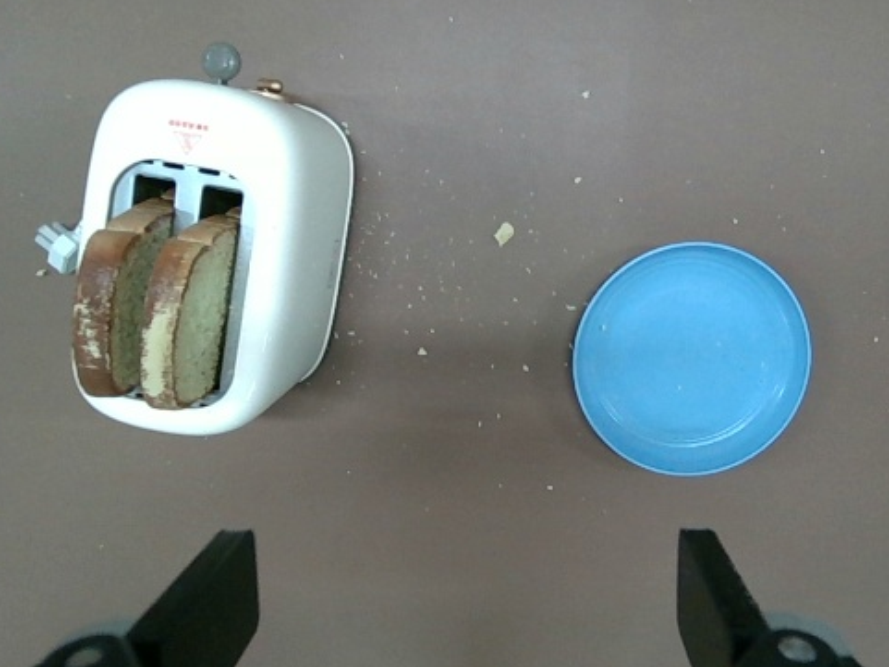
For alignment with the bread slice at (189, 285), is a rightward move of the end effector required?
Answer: No.
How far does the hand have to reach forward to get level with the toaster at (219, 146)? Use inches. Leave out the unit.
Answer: 10.8
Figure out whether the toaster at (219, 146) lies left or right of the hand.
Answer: left
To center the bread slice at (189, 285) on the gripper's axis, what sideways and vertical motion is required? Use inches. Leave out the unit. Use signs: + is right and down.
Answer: [-6.5, -1.4]
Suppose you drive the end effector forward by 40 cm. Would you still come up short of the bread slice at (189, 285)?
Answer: No.
